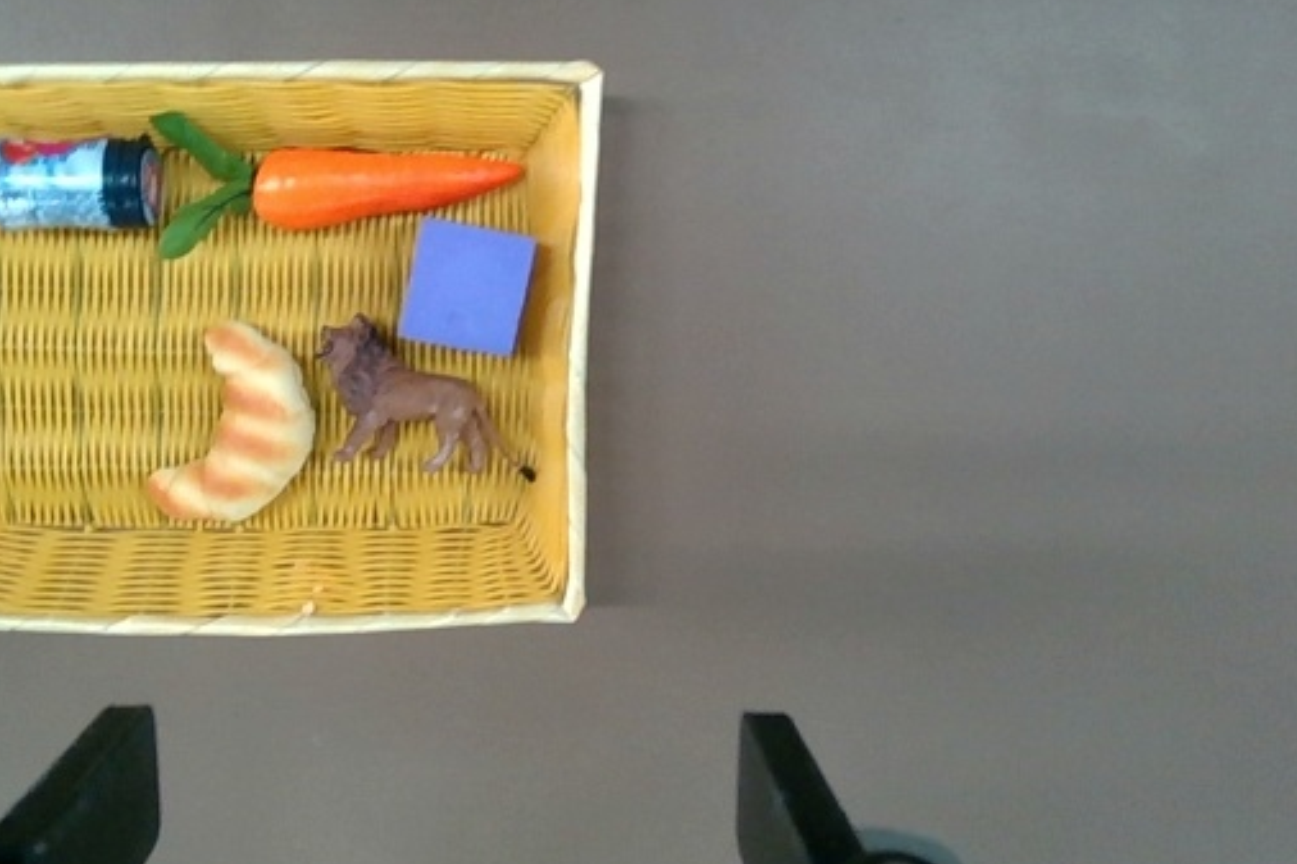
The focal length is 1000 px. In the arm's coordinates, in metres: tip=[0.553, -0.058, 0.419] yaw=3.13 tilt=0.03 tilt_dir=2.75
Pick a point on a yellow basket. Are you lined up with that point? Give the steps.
Yellow basket: pixel (572, 344)
Where the gripper would land: (477, 390)
Error right in the picture ≈ 0.050 m
Error up in the picture ≈ 0.029 m
Picture right, in the arm's axes = (cos(yaw), sin(yaw)) = (cos(3.13), sin(3.13)) = (-1.000, 0.012)
Picture up, in the arm's axes = (-sin(yaw), cos(yaw)) = (-0.012, -1.000)
Move = error right × picture right + error up × picture up = 0.050 × (-1.000, 0.012) + 0.029 × (-0.012, -1.000) = (-0.050, -0.028) m
New position = tip + move = (0.553, -0.058) + (-0.050, -0.028) = (0.503, -0.086) m
Distance to move = √((-0.050)² + (-0.028)²) = 0.057 m
Lined up (within 0.02 m)? 0.057 ≥ 0.02, so no
